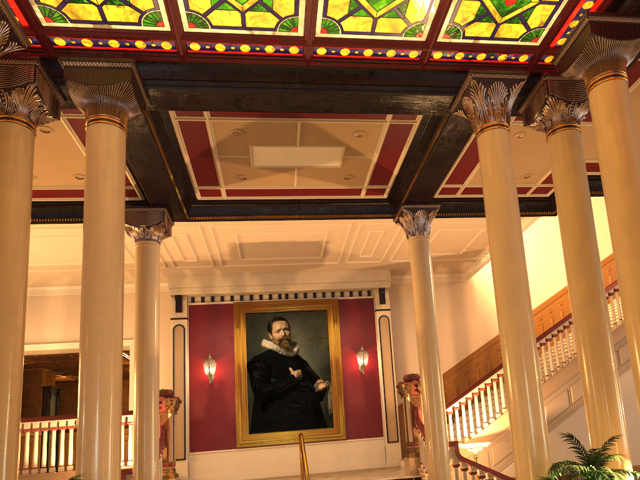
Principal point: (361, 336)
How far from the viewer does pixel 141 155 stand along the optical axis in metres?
6.74

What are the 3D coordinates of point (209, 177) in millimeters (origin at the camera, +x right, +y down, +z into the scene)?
(-2296, -2359, 8031)

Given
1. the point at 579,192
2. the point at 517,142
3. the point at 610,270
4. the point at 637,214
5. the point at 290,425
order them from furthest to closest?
the point at 610,270 → the point at 290,425 → the point at 517,142 → the point at 579,192 → the point at 637,214

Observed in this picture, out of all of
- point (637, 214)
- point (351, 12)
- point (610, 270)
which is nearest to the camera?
point (637, 214)

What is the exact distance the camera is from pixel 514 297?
5.40 meters

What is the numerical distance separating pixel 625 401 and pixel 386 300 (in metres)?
5.92

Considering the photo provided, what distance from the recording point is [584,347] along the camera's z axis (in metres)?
5.51

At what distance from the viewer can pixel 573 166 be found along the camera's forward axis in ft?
19.0

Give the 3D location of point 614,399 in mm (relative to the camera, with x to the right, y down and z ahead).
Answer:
(2474, 617, 5332)

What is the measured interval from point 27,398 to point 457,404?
11.5 m

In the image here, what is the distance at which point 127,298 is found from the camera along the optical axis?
42.7ft

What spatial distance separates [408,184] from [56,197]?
5356mm

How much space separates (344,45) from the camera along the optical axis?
5489 mm

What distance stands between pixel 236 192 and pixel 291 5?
12.8 feet

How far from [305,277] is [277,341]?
1.67 metres

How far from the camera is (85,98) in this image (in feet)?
16.8

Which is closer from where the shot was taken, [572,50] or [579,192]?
[572,50]

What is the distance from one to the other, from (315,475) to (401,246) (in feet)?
17.4

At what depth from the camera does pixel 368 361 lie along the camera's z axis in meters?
13.4

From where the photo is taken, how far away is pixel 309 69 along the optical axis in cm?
576

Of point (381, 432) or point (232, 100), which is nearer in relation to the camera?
point (232, 100)

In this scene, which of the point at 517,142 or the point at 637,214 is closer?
the point at 637,214

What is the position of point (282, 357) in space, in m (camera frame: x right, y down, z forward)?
(-1.93, 0.49, 13.04)
